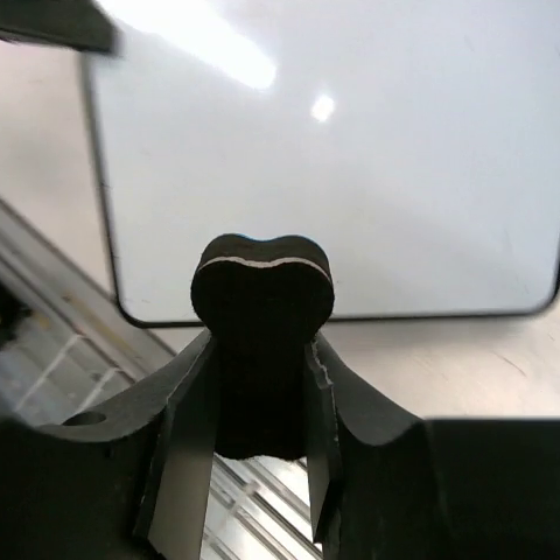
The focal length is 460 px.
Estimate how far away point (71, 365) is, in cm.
43.5
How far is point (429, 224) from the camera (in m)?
0.271
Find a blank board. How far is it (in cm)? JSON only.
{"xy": [340, 151], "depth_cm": 26.0}
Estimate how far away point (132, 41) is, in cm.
25.1
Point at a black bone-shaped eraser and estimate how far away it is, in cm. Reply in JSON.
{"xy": [261, 320], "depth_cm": 12.8}
